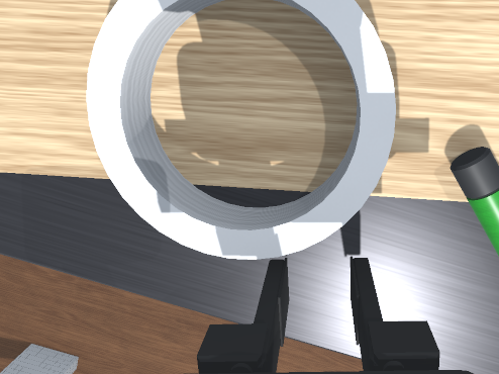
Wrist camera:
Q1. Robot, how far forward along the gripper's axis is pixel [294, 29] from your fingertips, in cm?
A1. 1.6 centimetres

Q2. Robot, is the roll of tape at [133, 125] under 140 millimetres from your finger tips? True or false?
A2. true

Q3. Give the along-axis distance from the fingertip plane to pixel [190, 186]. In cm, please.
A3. 1.4 centimetres

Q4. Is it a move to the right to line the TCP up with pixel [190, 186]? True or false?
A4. false

